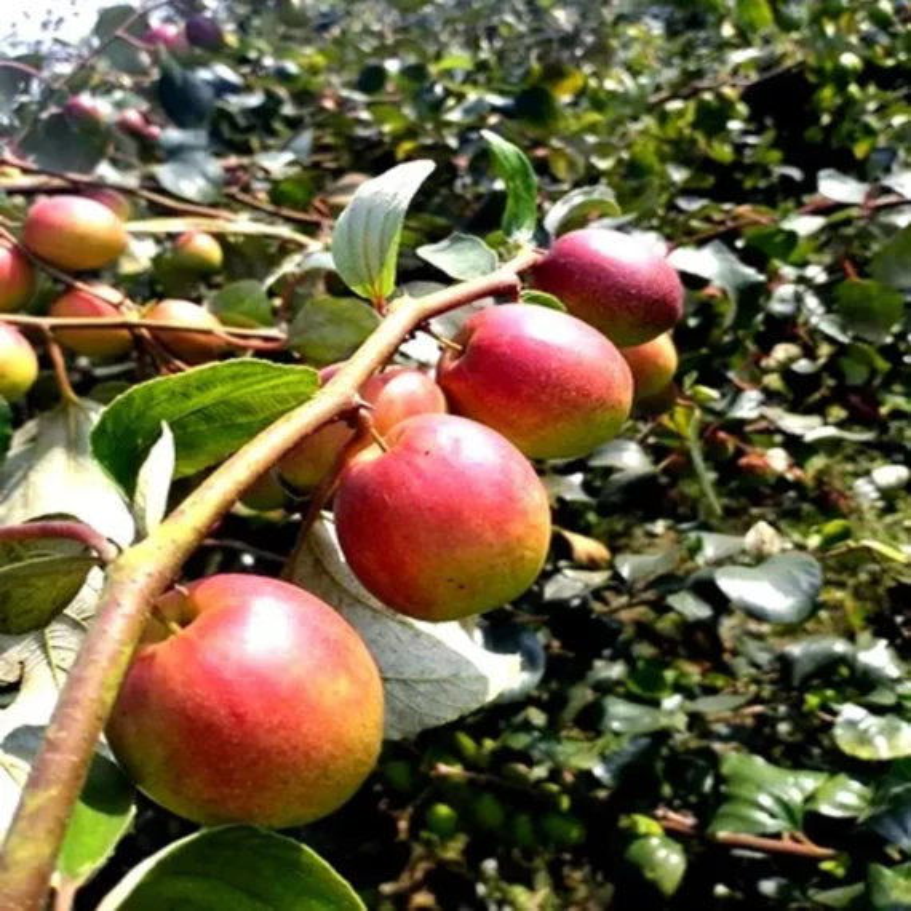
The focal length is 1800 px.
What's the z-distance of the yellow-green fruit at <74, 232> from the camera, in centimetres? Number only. 53.3
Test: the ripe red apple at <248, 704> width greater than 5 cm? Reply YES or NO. NO
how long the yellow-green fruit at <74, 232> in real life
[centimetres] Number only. 3.1
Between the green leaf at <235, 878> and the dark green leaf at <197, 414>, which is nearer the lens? green leaf
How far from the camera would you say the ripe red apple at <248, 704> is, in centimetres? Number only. 26.4
